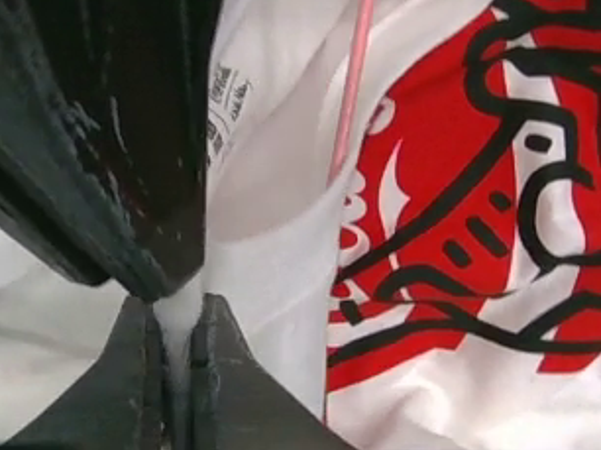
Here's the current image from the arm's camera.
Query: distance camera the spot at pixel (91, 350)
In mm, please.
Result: 357 millimetres
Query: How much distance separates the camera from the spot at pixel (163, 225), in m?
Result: 0.094 metres
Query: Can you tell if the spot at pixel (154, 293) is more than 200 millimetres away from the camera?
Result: no
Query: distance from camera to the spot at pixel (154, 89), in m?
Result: 0.085 metres
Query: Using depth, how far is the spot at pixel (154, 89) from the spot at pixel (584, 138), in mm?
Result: 240 millimetres
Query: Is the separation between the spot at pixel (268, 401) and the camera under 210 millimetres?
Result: yes
